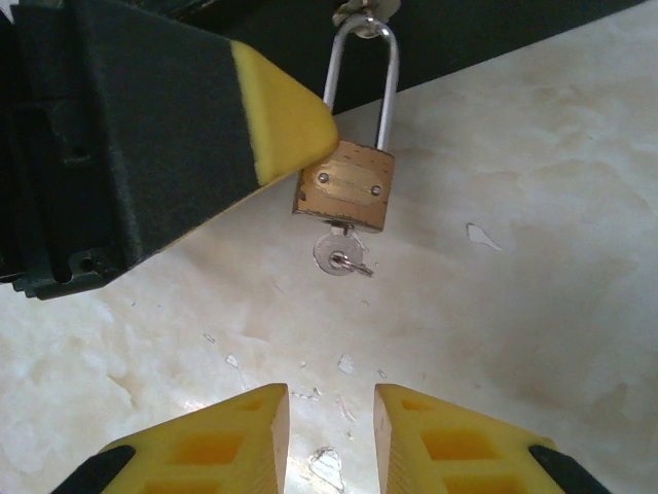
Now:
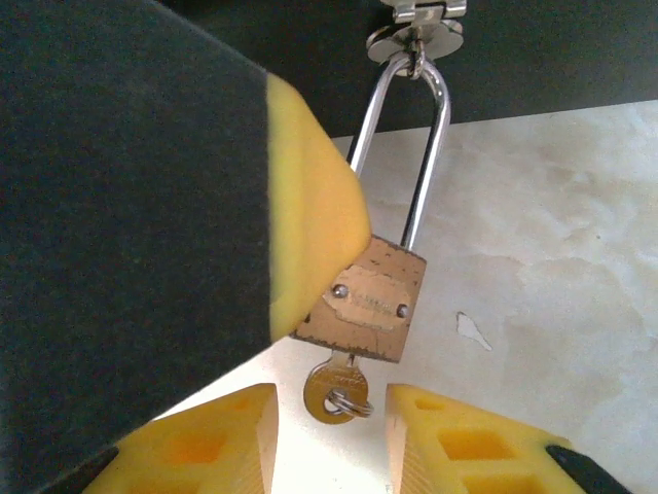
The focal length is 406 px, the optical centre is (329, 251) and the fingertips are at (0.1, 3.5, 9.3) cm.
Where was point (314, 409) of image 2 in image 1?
[323, 265]
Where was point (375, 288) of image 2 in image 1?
[350, 174]
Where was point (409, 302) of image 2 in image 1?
[382, 184]
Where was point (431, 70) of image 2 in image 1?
[380, 26]
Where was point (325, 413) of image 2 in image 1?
[332, 268]
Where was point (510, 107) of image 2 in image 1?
[486, 49]
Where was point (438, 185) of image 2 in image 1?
[437, 127]
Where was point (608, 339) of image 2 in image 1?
[614, 224]
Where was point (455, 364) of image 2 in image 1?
[470, 264]
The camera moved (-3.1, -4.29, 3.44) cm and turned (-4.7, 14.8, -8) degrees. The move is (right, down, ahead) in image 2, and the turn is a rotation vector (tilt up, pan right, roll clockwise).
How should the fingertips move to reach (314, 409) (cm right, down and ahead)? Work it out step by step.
In image 1: (323, 265)
Lens distortion: small
With the camera's turn undone = (323, 265) rotated by (4.7, -14.8, 8) degrees = (216, 223)
Shift in y = 223 - 409 = -186 px
Pixels from centre = 223 - 251 = -28 px
Depth = (focal length * move down - pixels from centre * move ahead) / shift = (406 * (-4.29) - (-28) * 3.44) / (-186) = (-1741.74 - (-96.32)) / (-186) = -1645.42 / (-186) = 8.8 cm
Right of the camera = (x - centre x) * depth / focal length = (314 - 329) * 8.8 / 406 = -0.3 cm
Down from the camera = (y - centre y) * depth / focal length = (409 - 251) * 8.8 / 406 = 3.4 cm
Offset = (right, down, depth) - fingertips = (-0.3, 3.4, 8.8) - (0.1, 3.5, 9.3) = (-0.4, -0.1, -0.5) cm
Between the fingers? yes
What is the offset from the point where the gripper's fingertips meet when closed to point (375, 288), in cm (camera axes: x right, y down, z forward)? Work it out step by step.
In image 1: (350, 174)
Lens distortion: small
With the camera's turn undone = (350, 174) rotated by (4.7, -14.8, 8) degrees = (257, 134)
Shift in y = 134 - 288 = -154 px
Pixels from centre = 134 - 251 = -117 px
Depth = (focal length * move down - pixels from centre * move ahead) / shift = (406 * (-4.29) - (-117) * 3.44) / (-154) = (-1741.74 - (-402.48)) / (-154) = -1339.26 / (-154) = 8.7 cm
Right of the camera = (x - centre x) * depth / focal length = (375 - 329) * 8.7 / 406 = 1.0 cm
Down from the camera = (y - centre y) * depth / focal length = (288 - 251) * 8.7 / 406 = 0.8 cm
Offset = (right, down, depth) - fingertips = (1.0, 0.8, 8.7) - (0.1, 3.5, 9.3) = (0.9, -2.7, -0.6) cm
Between the fingers? no
